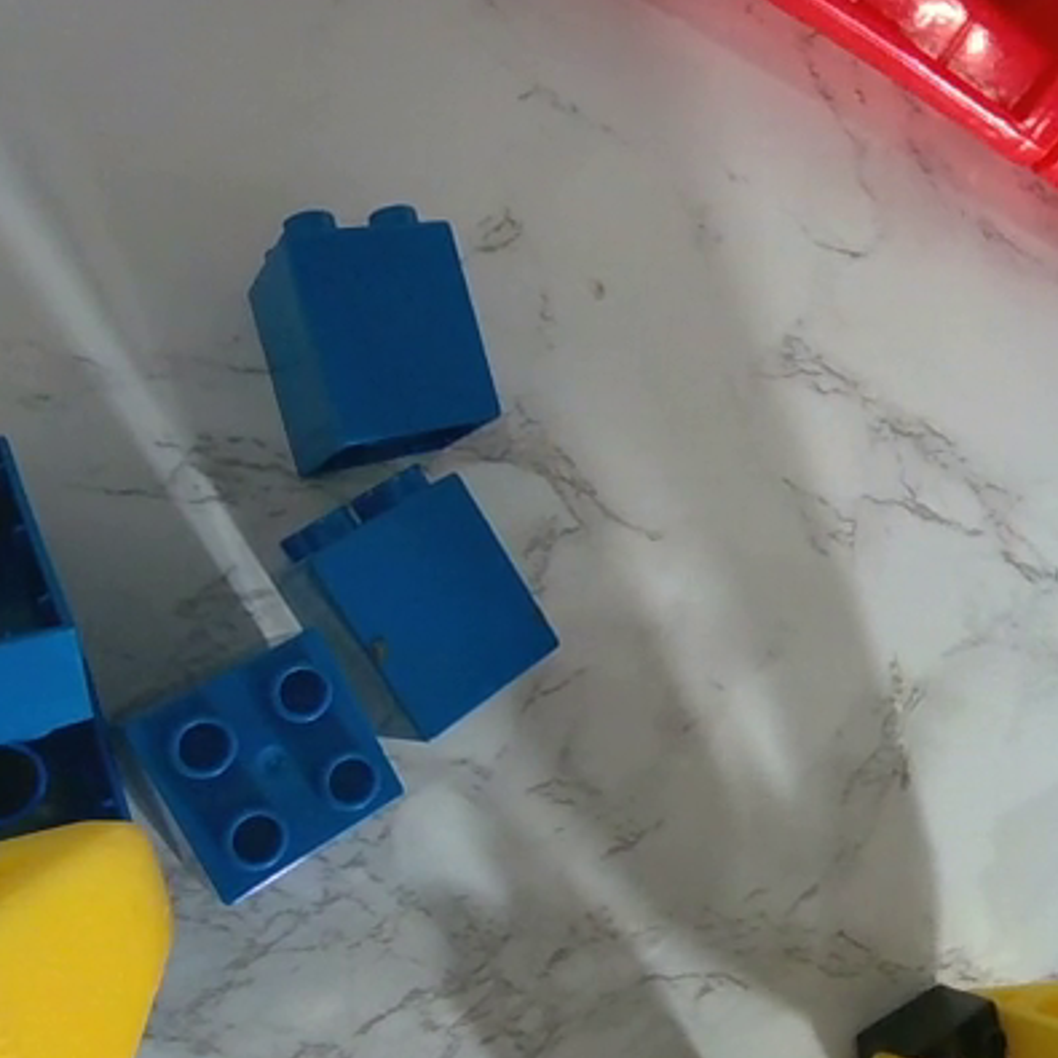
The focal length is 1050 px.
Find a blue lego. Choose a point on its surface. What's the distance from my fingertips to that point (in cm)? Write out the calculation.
Where the fingertips would meet: at (690, 884), depth: about 9.5 cm
Blue lego: at (365, 314), depth: about 18.5 cm
Forward = object depth - fingertip depth = 18.5 - 9.5 = 9.0 cm
Right of the fingertips: about -5.7 cm
Down from the fingertips: about -7.3 cm
Total distance = sqrt(forward^2 + right^2 + down^2) = sqrt(9.0^2 + (-5.7)^2 + (-7.3)^2) = 12.9 cm
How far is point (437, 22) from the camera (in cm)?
23.4
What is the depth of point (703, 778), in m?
0.250
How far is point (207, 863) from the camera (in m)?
0.155
